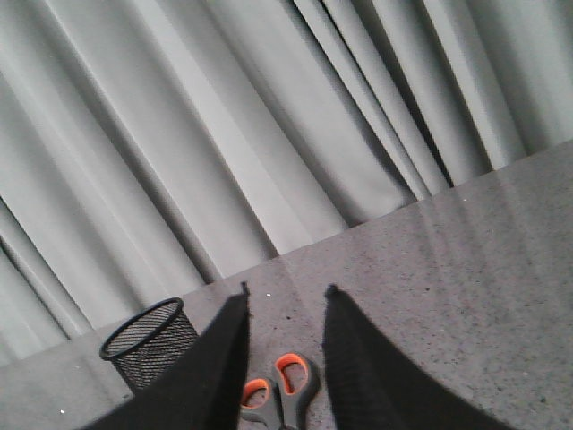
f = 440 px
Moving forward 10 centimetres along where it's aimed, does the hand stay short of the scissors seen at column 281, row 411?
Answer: Yep.
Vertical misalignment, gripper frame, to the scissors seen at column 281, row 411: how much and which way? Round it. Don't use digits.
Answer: Twenty-two centimetres down.
